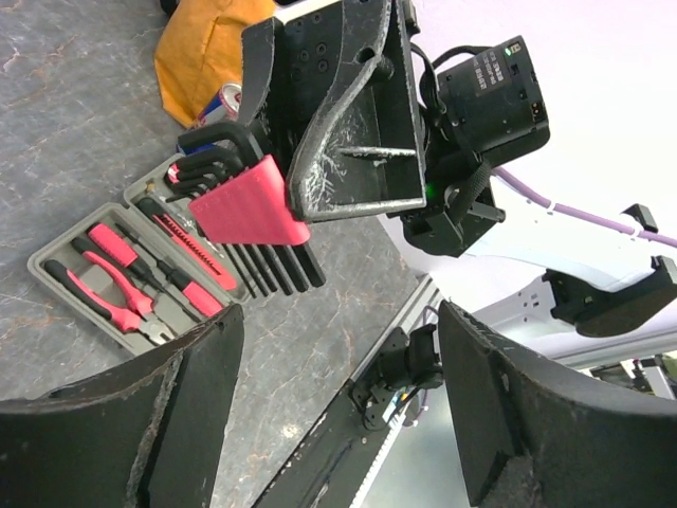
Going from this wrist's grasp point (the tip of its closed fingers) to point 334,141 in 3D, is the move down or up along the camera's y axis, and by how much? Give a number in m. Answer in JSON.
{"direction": "up", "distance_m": 0.059}

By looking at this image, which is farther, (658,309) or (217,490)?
(217,490)

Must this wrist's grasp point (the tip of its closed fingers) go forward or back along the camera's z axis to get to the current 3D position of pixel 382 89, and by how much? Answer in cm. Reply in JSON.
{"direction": "forward", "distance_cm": 3.3}

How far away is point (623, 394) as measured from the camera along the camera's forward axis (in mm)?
66

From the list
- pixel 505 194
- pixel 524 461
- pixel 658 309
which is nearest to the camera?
pixel 524 461

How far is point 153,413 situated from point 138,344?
40.6 cm

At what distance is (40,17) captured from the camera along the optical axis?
523 millimetres

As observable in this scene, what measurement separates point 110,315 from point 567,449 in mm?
459

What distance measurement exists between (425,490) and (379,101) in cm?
69.3

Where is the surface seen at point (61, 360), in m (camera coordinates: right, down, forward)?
(-0.276, 0.103, 0.401)

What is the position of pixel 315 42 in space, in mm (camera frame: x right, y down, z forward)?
(-14, -102, 197)

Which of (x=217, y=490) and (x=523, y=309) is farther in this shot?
(x=523, y=309)

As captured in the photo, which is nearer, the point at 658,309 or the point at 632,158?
the point at 658,309

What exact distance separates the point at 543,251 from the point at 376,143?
248 millimetres

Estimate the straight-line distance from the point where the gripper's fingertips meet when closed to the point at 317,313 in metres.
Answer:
0.527

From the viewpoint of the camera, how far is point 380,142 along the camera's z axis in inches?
7.28

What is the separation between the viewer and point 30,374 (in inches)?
14.96

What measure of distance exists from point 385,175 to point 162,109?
537 millimetres

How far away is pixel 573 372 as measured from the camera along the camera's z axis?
0.084m

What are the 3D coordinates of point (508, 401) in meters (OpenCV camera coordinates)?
(0.034, 0.030, 0.085)

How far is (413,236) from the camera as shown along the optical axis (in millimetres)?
314

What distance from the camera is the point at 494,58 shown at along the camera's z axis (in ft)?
0.780

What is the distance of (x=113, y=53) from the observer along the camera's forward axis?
581mm

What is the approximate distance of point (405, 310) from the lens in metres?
0.841

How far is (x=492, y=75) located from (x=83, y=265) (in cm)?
43.1

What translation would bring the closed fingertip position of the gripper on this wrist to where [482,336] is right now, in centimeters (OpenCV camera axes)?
(3.8, 0.1, -4.3)

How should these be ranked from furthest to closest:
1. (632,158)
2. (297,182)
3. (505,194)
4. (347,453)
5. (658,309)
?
(632,158) → (347,453) → (658,309) → (505,194) → (297,182)
